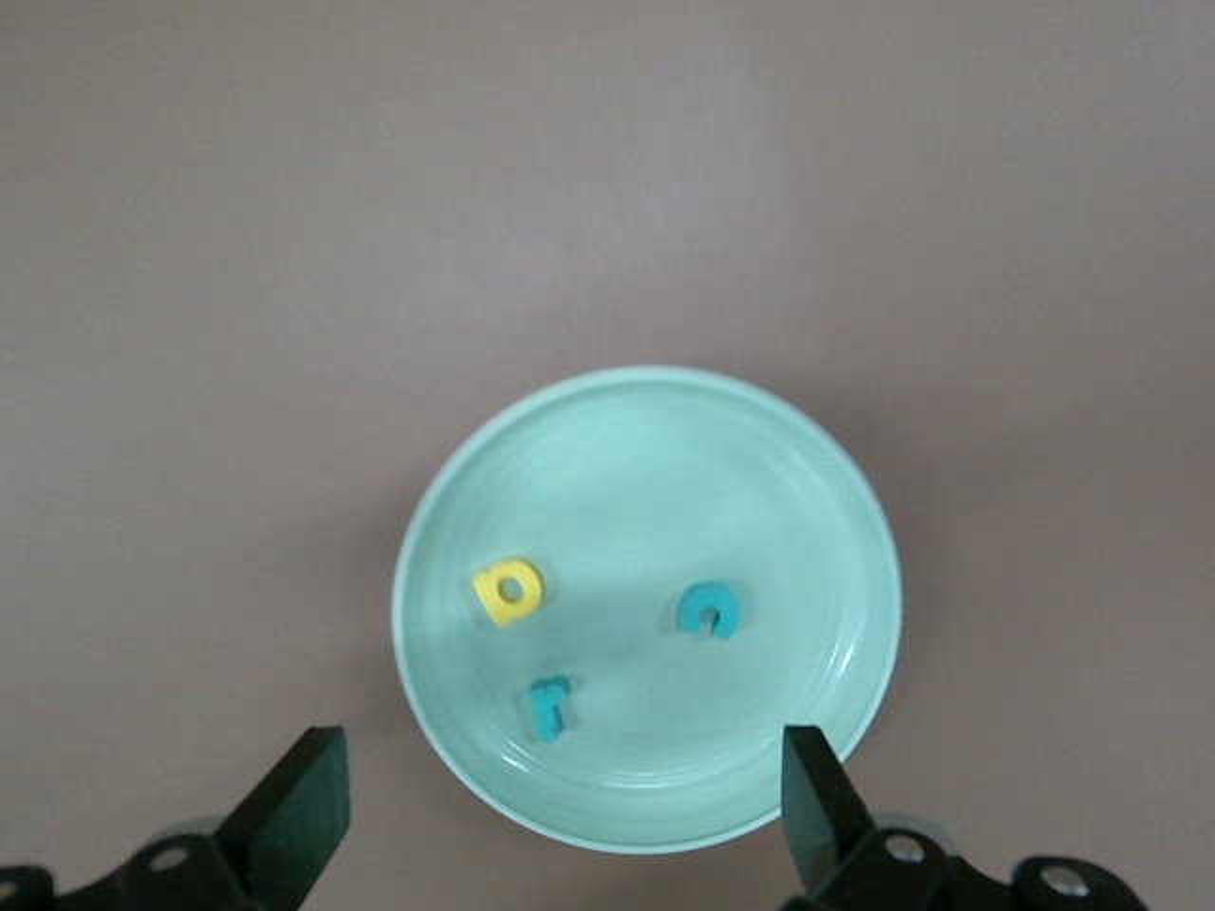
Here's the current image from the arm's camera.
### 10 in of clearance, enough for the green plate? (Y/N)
Y

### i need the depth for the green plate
Roughly 11.7 in

